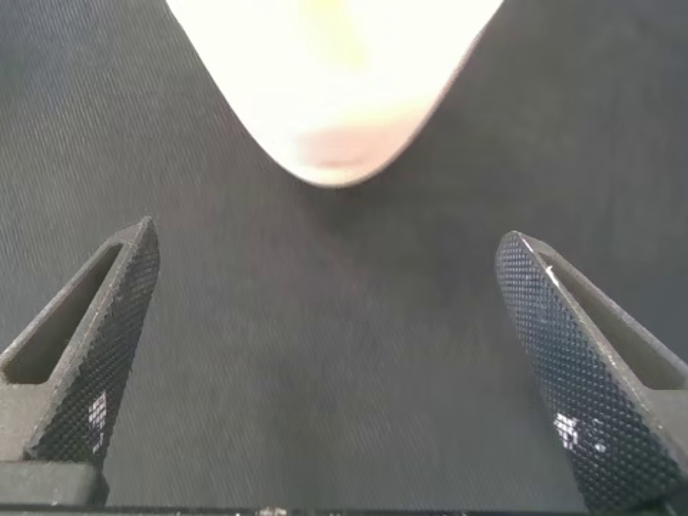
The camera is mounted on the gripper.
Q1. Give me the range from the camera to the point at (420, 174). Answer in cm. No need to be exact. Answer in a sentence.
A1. The estimated depth of the point at (420, 174) from the camera is 20 cm.

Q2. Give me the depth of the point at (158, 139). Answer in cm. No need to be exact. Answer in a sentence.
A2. Along the camera's viewing axis, the point at (158, 139) is 20 cm out.

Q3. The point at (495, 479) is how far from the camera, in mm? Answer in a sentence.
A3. The distance from the camera to the point at (495, 479) is 179 mm.

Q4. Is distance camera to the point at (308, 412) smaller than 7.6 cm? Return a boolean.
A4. False

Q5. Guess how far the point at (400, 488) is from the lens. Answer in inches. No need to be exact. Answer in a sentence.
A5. The point at (400, 488) is at a depth of 7 in.

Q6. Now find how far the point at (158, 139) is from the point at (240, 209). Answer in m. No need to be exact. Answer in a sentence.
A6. The 3D distance between the point at (240, 209) and the point at (158, 139) comes to 0.05 m.

